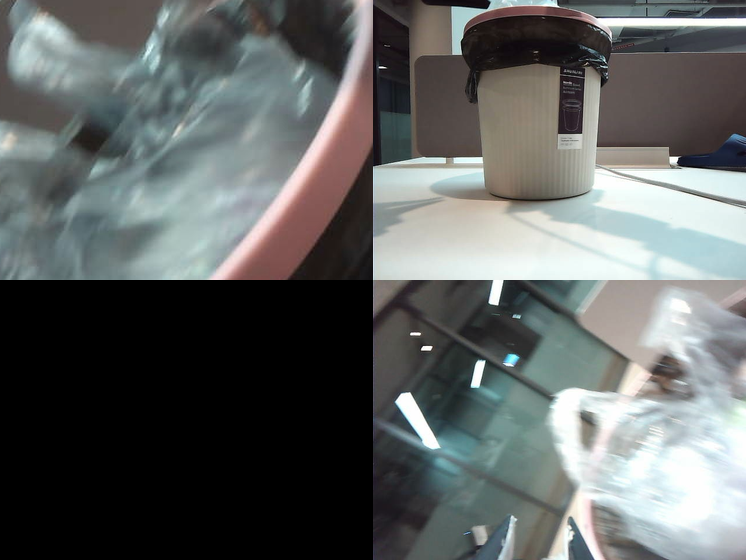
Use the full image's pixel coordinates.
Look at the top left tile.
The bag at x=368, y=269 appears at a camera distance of 136 mm.
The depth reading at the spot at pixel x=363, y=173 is 128 mm.
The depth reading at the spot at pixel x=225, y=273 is 119 mm.
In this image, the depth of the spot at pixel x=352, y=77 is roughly 133 mm.
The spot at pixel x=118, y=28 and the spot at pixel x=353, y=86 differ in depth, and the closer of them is the spot at pixel x=353, y=86.
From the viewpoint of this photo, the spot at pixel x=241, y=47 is 177 mm away.
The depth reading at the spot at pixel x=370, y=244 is 134 mm.
